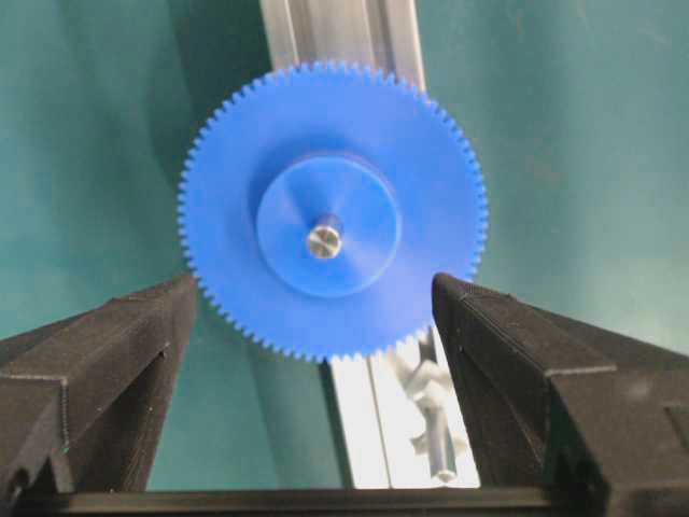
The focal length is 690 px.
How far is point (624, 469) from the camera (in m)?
0.086
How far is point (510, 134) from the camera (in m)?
0.296
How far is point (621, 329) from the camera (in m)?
0.322
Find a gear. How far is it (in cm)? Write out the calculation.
Pixel: (334, 191)
Edge pixels: (228, 320), (428, 100)
Size in pixels = sqrt((428 - 228)**2 + (320 - 100)**2) = 297 px
Physical size ~ 11.4 cm
Depth = focal length * physical size / size in pixels = 690 * 11.4 / 297 = 26.5 cm
